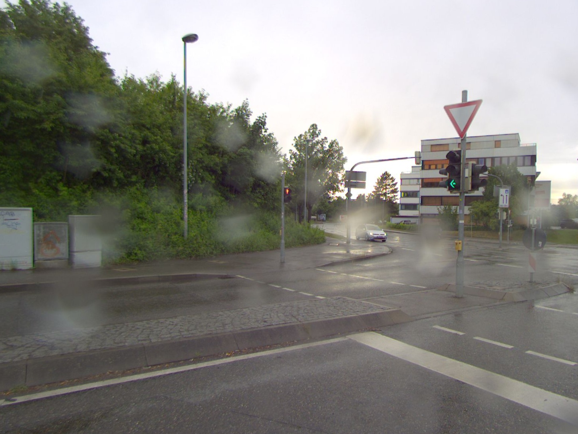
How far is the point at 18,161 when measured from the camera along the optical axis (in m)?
13.8

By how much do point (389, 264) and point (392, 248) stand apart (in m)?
8.06

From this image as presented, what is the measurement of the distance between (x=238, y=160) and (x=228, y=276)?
479 inches

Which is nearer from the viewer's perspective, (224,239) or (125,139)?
(125,139)

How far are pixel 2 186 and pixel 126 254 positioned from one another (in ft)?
15.5

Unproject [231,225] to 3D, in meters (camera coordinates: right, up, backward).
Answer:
(-2.71, -0.38, -19.13)

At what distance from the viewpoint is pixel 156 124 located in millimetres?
18422

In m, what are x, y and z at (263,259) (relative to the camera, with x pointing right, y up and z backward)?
(-0.95, -1.53, -15.10)

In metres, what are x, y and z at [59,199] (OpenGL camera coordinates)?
(-7.63, 0.57, -13.78)

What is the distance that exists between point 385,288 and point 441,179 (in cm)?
270

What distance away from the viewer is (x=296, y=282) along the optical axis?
982 cm

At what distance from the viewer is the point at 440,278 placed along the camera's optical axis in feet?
35.5

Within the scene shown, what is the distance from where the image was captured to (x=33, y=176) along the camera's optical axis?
14961 mm

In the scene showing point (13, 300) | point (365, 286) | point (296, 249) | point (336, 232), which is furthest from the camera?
point (336, 232)

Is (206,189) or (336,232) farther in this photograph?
(336,232)

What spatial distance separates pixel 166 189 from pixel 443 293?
14472mm

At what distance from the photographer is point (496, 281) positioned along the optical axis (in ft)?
31.8

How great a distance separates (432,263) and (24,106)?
1517 cm

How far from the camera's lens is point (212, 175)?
2224 centimetres

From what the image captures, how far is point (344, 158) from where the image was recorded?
49085 mm

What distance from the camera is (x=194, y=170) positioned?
2047 cm

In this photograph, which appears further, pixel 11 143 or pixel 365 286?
pixel 11 143

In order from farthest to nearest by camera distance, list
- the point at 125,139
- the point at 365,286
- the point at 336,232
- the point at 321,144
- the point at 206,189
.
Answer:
the point at 321,144
the point at 336,232
the point at 206,189
the point at 125,139
the point at 365,286
